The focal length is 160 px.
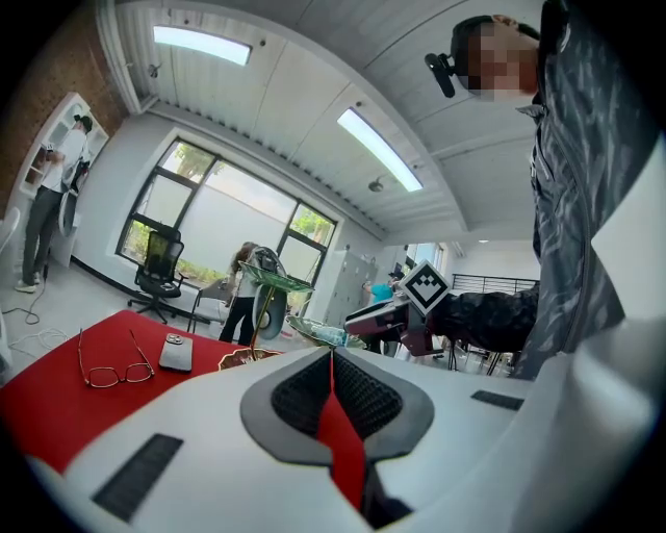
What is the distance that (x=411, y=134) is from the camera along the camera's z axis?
1162 millimetres

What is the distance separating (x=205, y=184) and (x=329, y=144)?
82.56 inches

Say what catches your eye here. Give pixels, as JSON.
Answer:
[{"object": "dark phone", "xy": [176, 352]}]

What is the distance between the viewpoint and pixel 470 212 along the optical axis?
1984 mm

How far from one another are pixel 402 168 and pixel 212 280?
309.8cm

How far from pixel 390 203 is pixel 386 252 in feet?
4.999

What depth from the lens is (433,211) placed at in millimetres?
2397

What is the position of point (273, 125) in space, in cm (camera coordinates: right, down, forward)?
(-81.5, -197.5, 166.2)

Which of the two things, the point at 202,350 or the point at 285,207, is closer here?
the point at 202,350

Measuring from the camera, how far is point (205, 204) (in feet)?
6.766

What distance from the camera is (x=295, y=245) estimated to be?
2957 mm

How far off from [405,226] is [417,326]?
136.27 inches

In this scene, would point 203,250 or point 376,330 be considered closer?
point 376,330

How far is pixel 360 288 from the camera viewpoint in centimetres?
293.0

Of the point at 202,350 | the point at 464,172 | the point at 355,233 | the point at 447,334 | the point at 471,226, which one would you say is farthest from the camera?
the point at 355,233

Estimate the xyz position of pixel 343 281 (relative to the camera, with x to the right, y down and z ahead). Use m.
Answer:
(0.202, 0.237, 2.694)

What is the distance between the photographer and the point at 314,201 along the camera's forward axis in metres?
2.851

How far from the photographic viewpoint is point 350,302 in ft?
9.202
